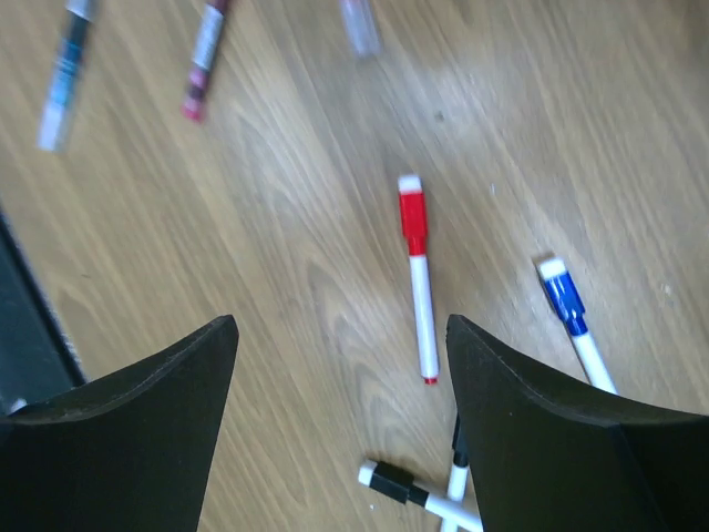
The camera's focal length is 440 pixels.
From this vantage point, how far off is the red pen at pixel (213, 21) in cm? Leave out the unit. 23.2
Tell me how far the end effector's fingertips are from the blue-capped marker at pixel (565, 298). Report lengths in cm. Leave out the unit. 12.5
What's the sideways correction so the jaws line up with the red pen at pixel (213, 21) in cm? left by 7.0
